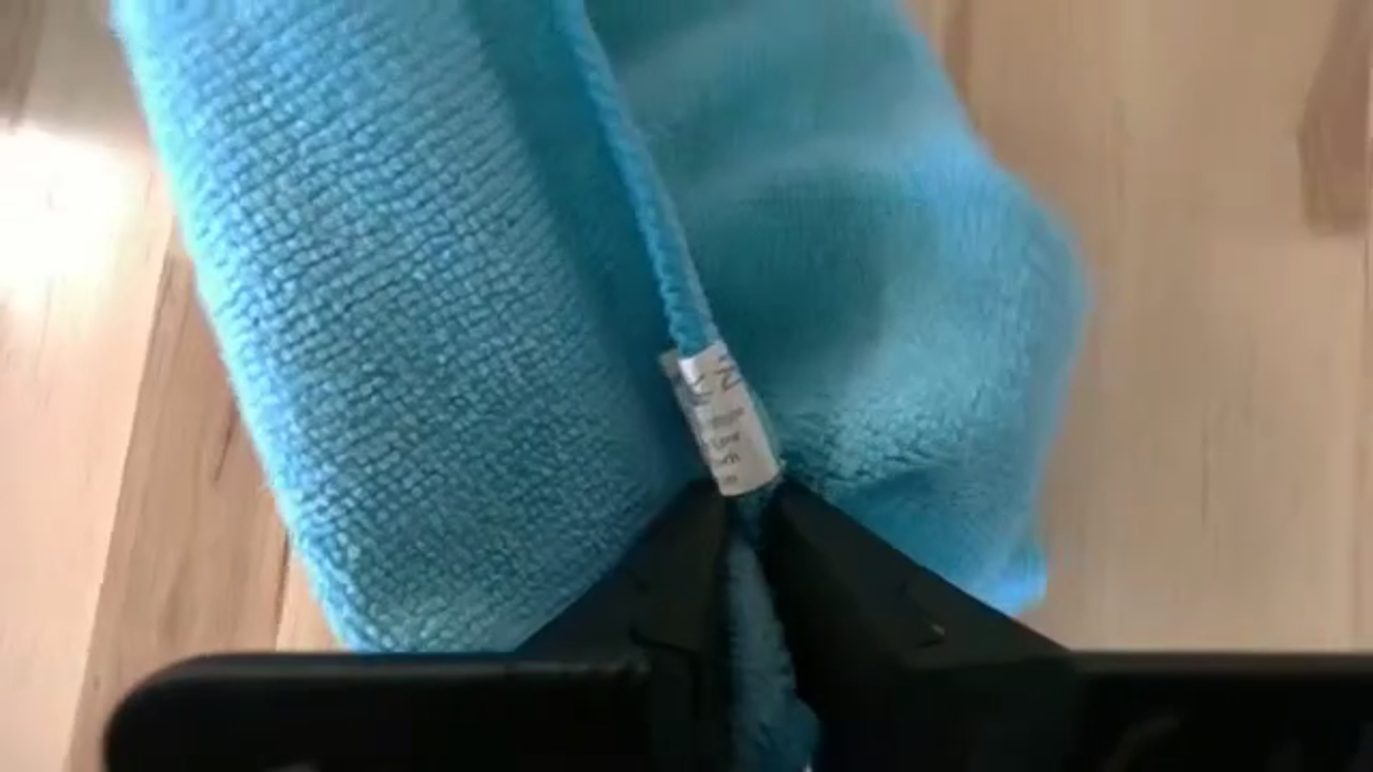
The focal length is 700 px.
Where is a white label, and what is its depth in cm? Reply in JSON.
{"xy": [728, 419], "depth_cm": 9.7}
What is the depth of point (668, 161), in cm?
11.9
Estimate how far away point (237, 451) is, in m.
0.157
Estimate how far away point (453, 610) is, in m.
0.096
